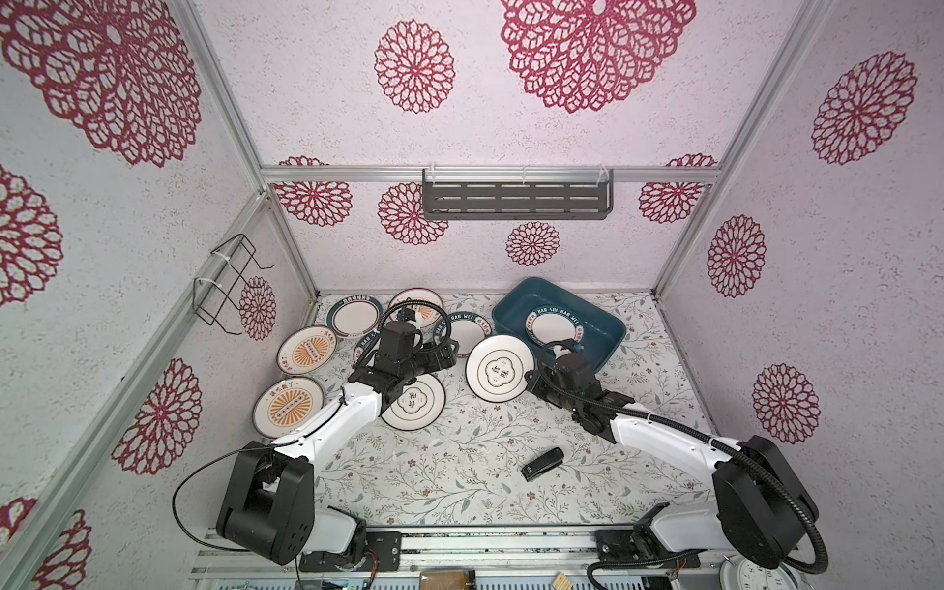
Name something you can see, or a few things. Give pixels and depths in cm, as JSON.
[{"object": "black stapler", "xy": [557, 454], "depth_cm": 84.9}, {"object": "green red rim plate", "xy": [350, 316], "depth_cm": 117.0}]
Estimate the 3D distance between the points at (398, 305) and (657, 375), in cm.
78.0
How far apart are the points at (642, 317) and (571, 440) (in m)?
0.515
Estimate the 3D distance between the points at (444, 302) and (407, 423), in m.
0.431
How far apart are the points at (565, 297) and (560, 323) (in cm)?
8.9
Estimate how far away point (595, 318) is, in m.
1.118
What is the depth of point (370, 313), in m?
1.186
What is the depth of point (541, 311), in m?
1.168
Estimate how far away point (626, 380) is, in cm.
102.4
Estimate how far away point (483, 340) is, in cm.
95.3
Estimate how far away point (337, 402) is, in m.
0.555
